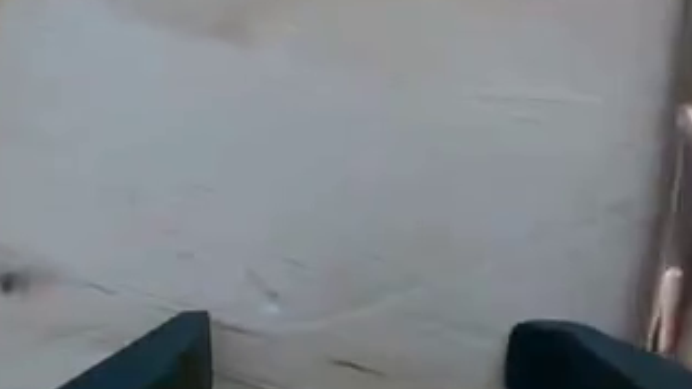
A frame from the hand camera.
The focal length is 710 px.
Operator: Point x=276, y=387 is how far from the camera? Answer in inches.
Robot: 4.1 inches.
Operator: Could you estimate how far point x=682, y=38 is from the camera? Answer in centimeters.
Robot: 11.6 centimeters.
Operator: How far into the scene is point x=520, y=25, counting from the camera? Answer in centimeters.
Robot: 11.6 centimeters.
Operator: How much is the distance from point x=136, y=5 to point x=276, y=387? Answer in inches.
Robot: 2.6 inches.
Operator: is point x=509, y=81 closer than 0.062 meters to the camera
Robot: No.
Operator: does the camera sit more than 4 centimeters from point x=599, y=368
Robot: Yes.
